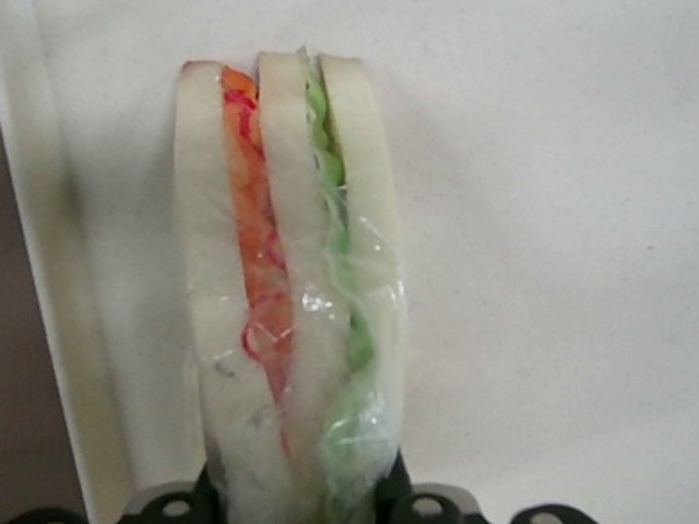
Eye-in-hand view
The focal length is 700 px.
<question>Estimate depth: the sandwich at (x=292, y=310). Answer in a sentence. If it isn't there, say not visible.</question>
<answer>I'd estimate 0.140 m.</answer>
